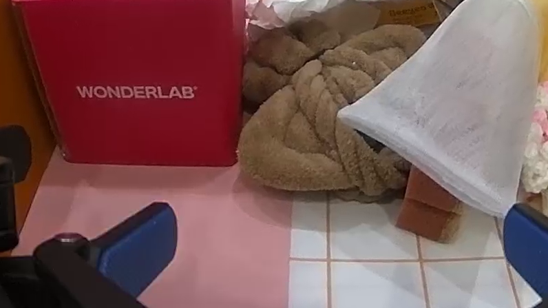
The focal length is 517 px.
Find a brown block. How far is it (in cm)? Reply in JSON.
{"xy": [429, 207], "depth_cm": 25.2}
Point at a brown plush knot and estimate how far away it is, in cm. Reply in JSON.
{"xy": [322, 117], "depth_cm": 27.0}
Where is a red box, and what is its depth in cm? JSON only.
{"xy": [143, 41], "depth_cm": 23.5}
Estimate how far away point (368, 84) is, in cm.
28.3
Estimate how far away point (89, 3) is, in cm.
21.9
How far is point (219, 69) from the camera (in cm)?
25.3
